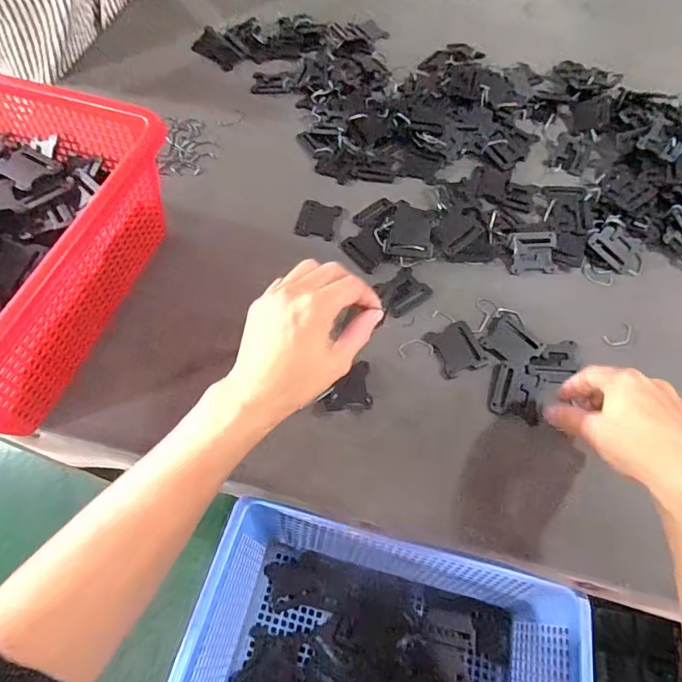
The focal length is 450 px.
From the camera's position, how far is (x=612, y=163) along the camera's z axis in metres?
0.54

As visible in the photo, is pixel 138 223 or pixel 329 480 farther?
pixel 138 223

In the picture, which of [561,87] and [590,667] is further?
[561,87]

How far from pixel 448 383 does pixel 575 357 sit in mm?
127

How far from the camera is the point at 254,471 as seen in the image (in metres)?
0.37

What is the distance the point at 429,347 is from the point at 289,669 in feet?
1.07

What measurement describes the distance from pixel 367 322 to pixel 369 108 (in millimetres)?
384

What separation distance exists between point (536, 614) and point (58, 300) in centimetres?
49.1

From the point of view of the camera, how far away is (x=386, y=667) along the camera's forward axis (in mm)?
420

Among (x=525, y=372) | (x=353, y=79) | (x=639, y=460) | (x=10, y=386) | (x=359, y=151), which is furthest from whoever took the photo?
(x=353, y=79)

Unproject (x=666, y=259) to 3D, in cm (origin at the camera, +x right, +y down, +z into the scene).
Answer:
(35.3, -8.8, 49.1)

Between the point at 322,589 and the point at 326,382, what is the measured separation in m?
0.27

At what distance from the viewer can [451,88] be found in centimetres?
58.7

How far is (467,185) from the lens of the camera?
530 mm

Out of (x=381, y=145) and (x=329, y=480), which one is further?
(x=381, y=145)

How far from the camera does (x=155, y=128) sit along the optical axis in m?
0.40

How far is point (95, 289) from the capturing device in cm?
39.7

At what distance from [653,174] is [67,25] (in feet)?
2.58

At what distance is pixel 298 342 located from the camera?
0.930 feet

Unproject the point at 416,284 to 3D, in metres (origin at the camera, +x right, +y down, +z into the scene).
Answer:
(0.078, -0.059, 0.470)

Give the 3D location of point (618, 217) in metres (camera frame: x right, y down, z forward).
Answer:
(0.297, -0.132, 0.484)

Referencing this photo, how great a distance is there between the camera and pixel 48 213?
40.3 centimetres

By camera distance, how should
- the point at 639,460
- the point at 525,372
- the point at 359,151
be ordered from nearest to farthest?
the point at 639,460, the point at 525,372, the point at 359,151
